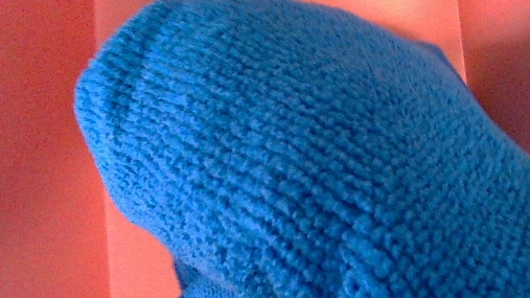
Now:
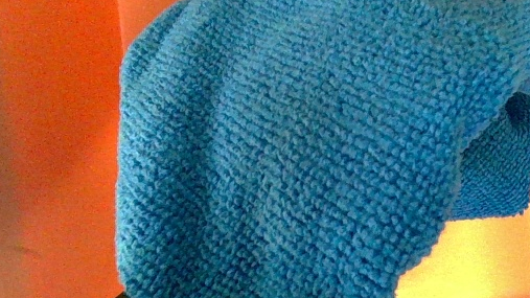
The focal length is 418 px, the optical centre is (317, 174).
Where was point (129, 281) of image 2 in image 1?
moved
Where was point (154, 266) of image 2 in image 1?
moved
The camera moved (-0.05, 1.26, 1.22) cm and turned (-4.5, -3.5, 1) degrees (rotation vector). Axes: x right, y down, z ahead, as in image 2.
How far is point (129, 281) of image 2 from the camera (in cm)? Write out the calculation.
Same point in image 1: it moved, so can't triangulate
Depth ≈ 7.5 cm
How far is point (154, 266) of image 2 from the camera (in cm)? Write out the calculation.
Same point in image 1: it moved, so can't triangulate
Depth ≈ 7.3 cm
